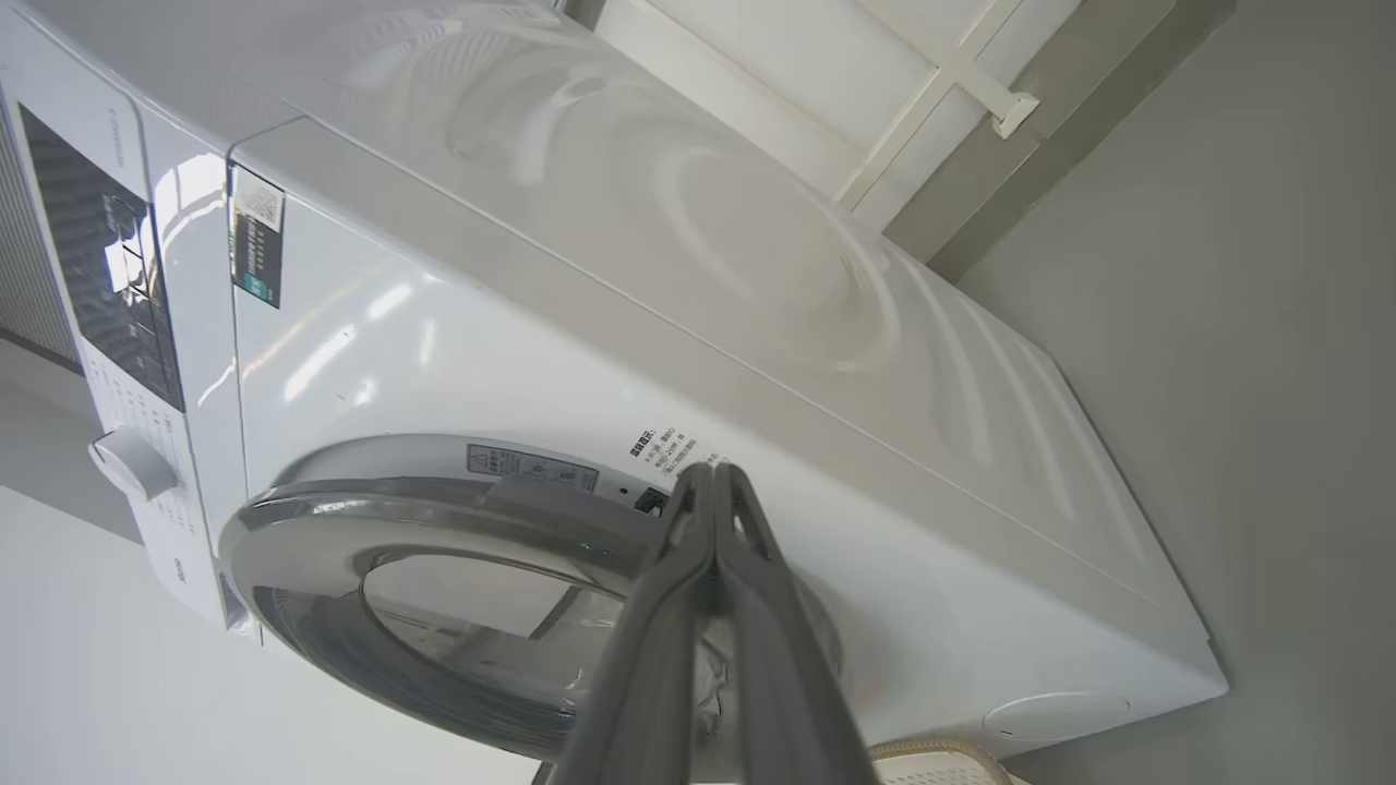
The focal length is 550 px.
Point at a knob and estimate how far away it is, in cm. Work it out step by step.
Pixel: (131, 463)
Opposite edges: (103, 435), (162, 494)
Apparent size = sqrt((162 - 103)^2 + (494 - 435)^2) = 83 px
Physical size ≈ 5.1 cm
Distance = focal length * physical size / apparent size = 550 * 5.1 / 83 = 33.8 cm
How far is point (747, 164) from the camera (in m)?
0.44
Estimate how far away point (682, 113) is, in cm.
43.2
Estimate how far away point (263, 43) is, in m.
0.24
